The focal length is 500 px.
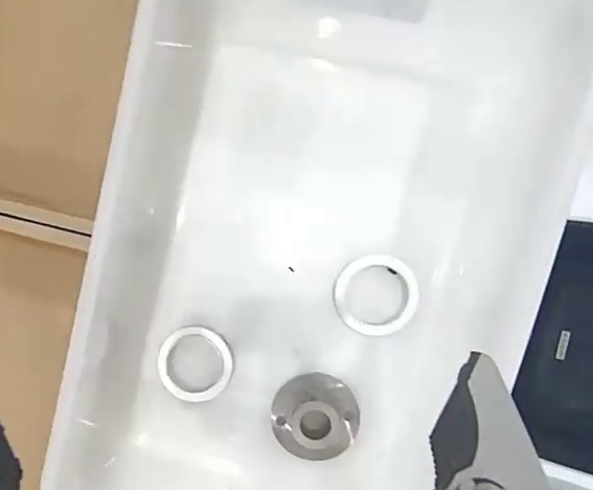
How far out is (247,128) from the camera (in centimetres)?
33.1

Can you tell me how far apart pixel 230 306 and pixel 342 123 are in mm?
132

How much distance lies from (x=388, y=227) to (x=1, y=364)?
279 mm

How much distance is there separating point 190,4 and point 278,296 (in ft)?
0.563

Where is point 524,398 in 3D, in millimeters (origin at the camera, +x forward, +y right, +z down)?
(730, 319, 215)

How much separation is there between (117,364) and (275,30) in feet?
0.746

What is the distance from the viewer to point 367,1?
0.279m

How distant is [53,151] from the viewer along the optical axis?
328 mm

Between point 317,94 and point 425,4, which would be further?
point 317,94

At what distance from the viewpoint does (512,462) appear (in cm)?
9.2

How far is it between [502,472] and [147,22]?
227 millimetres

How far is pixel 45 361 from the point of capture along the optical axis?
318 mm

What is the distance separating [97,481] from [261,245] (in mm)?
184

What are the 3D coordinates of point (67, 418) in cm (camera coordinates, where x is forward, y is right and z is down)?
(22.5, -11.3, 8.4)

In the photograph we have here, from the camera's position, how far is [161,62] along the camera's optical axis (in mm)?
255

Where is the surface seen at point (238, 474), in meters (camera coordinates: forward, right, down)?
(0.314, -0.036, 0.152)

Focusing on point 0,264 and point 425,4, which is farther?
point 0,264

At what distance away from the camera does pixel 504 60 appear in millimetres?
312

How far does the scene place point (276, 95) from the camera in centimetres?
33.2

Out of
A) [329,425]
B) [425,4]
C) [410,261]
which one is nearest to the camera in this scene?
[425,4]

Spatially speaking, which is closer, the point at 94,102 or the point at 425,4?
the point at 425,4

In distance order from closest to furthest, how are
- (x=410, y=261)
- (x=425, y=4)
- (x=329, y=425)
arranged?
(x=425, y=4)
(x=329, y=425)
(x=410, y=261)

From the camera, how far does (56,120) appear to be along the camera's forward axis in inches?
12.97
